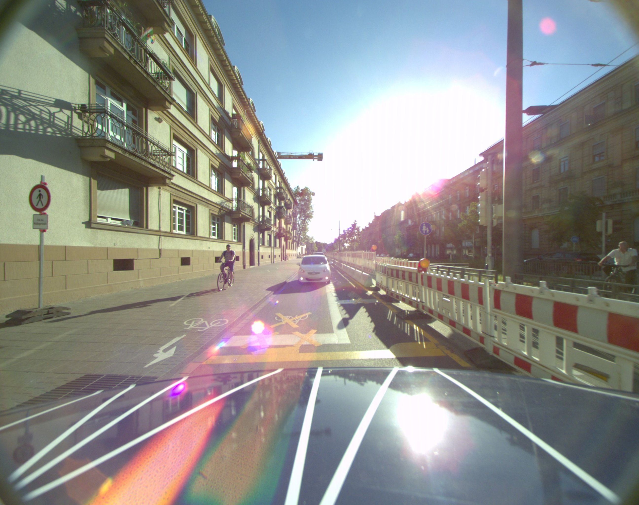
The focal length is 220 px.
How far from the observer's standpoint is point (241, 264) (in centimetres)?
1962

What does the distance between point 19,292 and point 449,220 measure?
5874 centimetres

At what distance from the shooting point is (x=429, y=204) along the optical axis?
198 ft

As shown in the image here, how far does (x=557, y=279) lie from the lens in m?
12.2

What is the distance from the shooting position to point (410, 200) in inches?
2924

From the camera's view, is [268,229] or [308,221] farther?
[308,221]

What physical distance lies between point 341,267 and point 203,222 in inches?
474

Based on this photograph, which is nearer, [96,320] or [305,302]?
[96,320]

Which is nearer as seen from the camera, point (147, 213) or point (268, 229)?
point (147, 213)

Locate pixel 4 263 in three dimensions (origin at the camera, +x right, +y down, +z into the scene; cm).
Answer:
(-710, 20, 504)

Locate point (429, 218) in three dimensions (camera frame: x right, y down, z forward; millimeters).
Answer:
(29301, -9851, 60571)

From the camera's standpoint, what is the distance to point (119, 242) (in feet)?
26.0

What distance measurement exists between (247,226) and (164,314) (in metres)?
16.1

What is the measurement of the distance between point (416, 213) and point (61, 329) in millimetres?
73918

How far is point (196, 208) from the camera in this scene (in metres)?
12.7

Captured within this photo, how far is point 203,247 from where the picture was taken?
530 inches

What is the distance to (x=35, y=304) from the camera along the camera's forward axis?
219 inches

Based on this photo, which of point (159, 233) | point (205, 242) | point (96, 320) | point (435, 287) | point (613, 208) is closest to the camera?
point (435, 287)

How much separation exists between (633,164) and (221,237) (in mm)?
37000

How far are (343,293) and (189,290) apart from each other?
20.6 feet

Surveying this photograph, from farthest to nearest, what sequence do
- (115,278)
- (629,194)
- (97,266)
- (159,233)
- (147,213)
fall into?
(629,194)
(159,233)
(147,213)
(115,278)
(97,266)

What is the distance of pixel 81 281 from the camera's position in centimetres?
663

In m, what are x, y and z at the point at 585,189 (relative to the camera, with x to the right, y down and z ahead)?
(28.88, -7.16, 24.51)
